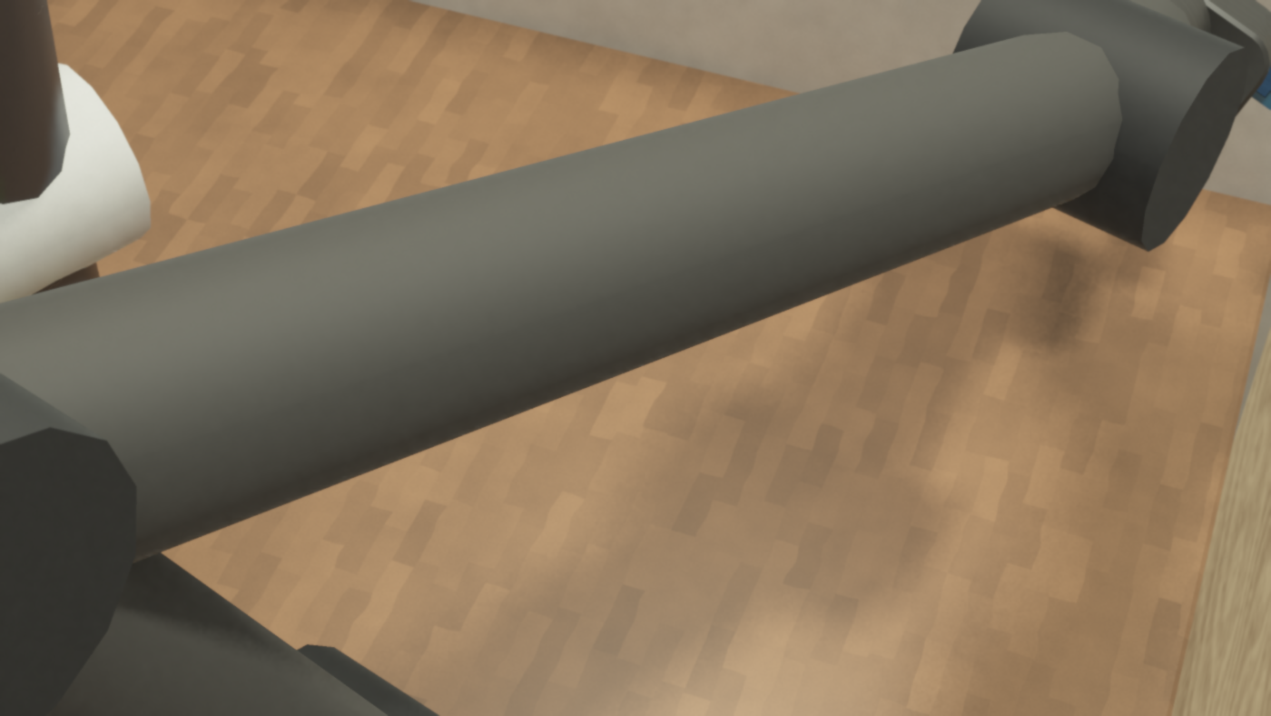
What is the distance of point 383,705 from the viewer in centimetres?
60.5

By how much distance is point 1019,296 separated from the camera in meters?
0.97

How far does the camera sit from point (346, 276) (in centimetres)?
43.7

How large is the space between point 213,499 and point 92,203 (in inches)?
16.49

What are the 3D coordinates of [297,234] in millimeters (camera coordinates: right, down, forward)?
(-70, -25, 446)

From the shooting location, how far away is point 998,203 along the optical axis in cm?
62.2

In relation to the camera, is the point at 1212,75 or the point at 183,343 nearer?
the point at 183,343

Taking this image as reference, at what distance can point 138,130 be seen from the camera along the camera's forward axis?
1.04 metres

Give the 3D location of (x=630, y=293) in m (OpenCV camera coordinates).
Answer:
(-0.001, -0.015, 0.493)

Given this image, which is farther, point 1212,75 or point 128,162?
point 128,162

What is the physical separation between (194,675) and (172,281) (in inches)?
3.47

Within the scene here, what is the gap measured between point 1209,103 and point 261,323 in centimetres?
37.3

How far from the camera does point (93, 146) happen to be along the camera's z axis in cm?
79.9

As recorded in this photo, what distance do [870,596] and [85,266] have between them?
13.02 inches

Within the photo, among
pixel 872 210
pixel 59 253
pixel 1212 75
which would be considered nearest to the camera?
pixel 872 210

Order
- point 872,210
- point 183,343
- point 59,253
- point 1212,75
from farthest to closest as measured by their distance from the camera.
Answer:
point 59,253, point 1212,75, point 872,210, point 183,343

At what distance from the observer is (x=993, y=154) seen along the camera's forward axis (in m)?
0.61

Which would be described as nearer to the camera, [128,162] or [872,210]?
[872,210]

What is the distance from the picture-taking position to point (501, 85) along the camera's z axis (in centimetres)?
106.4

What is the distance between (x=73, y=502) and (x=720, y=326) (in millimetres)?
207

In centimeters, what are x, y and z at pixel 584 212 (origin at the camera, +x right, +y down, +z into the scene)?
(-1.2, -3.3, 49.0)

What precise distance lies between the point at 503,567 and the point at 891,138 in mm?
334

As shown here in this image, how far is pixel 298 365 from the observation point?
16.51 inches
